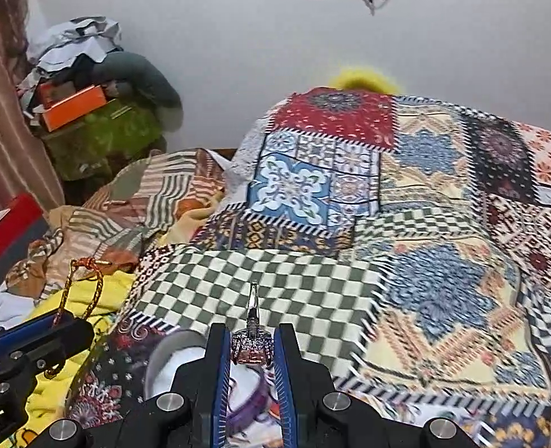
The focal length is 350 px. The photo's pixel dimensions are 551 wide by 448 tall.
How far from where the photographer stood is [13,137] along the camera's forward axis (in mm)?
1315

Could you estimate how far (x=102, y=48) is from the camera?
4.130ft

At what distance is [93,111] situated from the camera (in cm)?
127.6

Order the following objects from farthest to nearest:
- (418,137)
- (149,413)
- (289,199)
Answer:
(418,137)
(289,199)
(149,413)

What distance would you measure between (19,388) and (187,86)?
1.647 metres

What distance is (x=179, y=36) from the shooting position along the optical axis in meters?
1.387

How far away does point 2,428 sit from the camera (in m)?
0.080

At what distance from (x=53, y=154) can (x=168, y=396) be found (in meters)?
1.775

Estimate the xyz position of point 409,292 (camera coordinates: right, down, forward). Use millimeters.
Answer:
(118, 57, 283)

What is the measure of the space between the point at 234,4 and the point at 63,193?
4.098 feet

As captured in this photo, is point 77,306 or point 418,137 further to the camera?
point 418,137

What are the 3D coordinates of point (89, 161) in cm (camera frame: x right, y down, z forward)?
(-83.2, -29.9, 139.8)

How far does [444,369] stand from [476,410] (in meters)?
0.046

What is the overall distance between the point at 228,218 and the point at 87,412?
34.4 centimetres

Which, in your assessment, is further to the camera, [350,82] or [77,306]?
[350,82]

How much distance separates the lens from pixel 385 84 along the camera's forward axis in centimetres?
127.3

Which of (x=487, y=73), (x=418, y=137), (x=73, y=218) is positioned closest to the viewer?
(x=418, y=137)

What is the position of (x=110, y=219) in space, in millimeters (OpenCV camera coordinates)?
(-441, -17, 860)

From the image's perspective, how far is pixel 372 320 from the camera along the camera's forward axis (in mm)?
270

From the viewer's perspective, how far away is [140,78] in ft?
4.531

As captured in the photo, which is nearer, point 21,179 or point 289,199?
point 289,199

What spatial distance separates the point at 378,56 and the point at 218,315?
1.249 m

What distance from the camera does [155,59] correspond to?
1.488m
